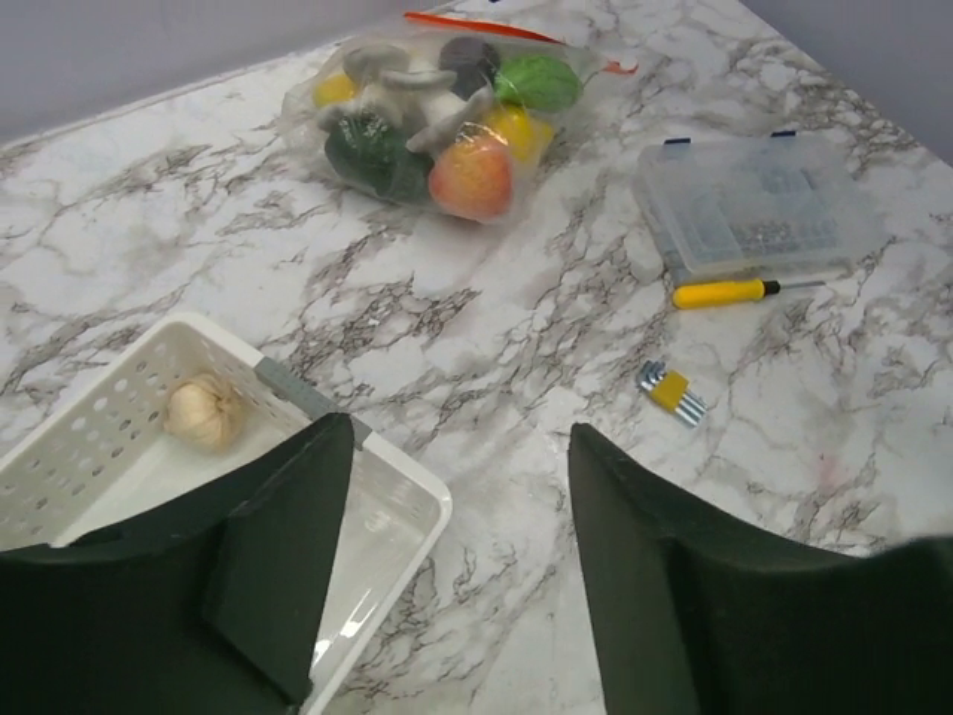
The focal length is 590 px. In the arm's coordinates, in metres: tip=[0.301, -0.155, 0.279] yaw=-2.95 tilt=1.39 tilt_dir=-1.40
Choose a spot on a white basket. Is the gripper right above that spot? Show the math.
White basket: pixel (90, 447)
Going straight down, the gripper lands at: (421, 592)
Gap right in the picture: about -0.198 m
Gap up in the picture: about 0.068 m
Picture right, in the arm's axes = (cos(yaw), sin(yaw)) = (cos(-2.95), sin(-2.95)) = (-0.982, -0.190)
Picture up, in the arm's axes = (-sin(yaw), cos(yaw)) = (0.190, -0.982)
Move = gap right * picture right + gap up * picture up = -0.198 * (-0.982, -0.190) + 0.068 * (0.190, -0.982) = (0.207, -0.029) m
New position = tip + move = (0.301, -0.155) + (0.207, -0.029) = (0.508, -0.184) m
Distance to move = sqrt(0.207^2 + (-0.029)^2) = 0.209 m
Lined up (within 0.02 m)? 0.209 >= 0.02, so no
